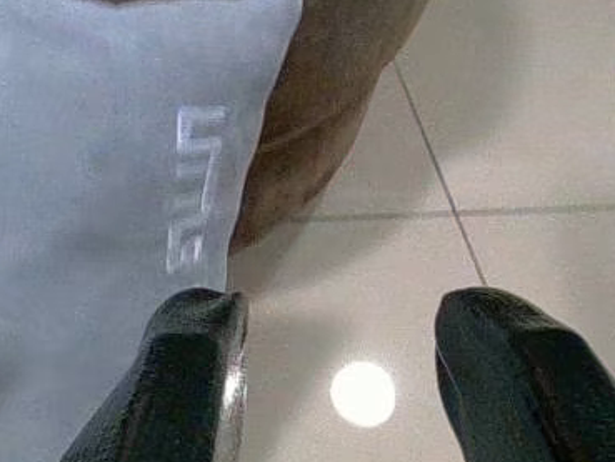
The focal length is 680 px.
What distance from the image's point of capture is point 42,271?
27.2 centimetres

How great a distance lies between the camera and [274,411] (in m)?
0.569

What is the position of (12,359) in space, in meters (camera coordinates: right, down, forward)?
(-0.129, 0.056, 0.289)

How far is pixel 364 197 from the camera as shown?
2.477ft

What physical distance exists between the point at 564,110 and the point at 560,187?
13.4cm

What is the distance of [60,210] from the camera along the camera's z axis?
0.867 ft

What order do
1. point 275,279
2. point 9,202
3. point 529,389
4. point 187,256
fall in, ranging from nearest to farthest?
1. point 529,389
2. point 9,202
3. point 187,256
4. point 275,279

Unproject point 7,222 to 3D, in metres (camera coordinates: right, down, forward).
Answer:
(-0.117, -0.003, 0.258)

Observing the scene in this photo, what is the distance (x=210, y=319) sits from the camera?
0.082 m

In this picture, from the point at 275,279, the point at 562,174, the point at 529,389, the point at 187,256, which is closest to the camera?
the point at 529,389

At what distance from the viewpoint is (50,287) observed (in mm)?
277

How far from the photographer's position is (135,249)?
287 millimetres

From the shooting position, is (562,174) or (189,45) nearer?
(189,45)

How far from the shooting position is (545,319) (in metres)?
0.082

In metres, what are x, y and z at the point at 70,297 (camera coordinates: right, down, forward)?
(-0.101, 0.028, 0.283)

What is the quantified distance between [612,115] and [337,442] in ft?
2.020

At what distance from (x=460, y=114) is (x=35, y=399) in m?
0.687

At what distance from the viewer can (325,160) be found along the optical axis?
628 mm

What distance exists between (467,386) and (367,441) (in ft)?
1.673

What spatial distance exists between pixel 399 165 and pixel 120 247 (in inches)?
21.69

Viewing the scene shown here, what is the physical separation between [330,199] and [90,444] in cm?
68.1

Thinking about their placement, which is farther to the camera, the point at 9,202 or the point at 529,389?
the point at 9,202

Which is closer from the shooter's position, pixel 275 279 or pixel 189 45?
pixel 189 45
